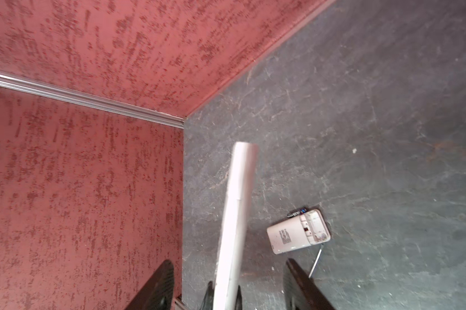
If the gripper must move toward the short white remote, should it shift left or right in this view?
Right
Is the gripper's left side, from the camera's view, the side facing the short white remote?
No
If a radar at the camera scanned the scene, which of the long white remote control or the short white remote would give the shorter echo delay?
The long white remote control
